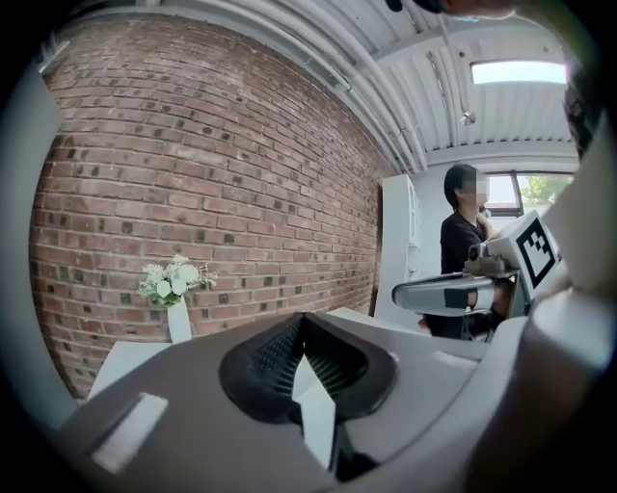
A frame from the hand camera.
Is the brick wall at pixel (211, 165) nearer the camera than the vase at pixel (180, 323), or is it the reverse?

vase

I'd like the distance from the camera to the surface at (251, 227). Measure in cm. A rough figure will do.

57

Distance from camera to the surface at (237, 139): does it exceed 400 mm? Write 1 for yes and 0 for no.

1

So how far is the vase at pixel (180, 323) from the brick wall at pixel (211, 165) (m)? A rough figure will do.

0.57

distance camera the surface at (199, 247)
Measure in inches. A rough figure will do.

17

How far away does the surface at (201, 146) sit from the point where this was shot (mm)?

415

